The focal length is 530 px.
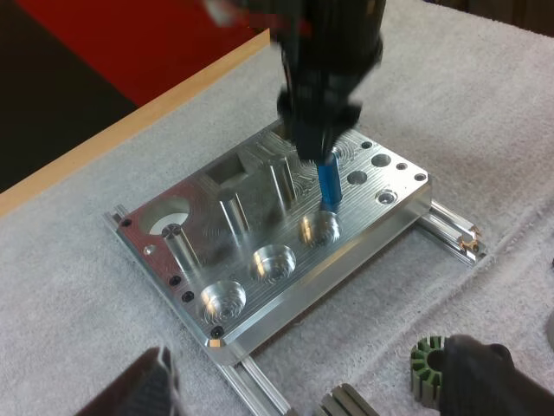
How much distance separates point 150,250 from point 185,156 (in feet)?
0.64

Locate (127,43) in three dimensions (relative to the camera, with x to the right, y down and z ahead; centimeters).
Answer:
(-29.2, -31.7, 96.7)

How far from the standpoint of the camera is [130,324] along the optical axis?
18.77 inches

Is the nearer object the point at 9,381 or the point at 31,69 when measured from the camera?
the point at 9,381

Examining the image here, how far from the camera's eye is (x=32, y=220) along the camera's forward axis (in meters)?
0.60

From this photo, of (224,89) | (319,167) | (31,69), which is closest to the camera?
(319,167)

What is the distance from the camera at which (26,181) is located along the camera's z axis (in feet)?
2.16

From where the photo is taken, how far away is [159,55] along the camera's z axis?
102.1 centimetres

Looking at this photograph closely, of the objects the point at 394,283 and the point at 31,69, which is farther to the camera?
the point at 31,69

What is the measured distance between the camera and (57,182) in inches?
25.21

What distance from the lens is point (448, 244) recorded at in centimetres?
46.0

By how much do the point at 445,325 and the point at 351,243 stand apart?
9.8 centimetres

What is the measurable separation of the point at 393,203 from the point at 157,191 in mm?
278

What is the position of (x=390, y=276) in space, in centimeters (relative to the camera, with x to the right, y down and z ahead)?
(9.0, 5.1, 45.9)

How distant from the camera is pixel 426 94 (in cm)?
62.0

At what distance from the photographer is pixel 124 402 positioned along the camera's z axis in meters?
0.08

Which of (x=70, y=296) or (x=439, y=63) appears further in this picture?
(x=439, y=63)

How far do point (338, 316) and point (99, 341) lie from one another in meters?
0.21

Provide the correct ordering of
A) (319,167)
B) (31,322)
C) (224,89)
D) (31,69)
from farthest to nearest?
(31,69), (224,89), (31,322), (319,167)

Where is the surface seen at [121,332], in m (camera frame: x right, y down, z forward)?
(-0.148, 0.102, 0.473)

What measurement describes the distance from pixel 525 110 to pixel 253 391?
0.41m

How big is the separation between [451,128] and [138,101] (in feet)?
2.22

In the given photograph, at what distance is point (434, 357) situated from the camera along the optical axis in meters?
0.37
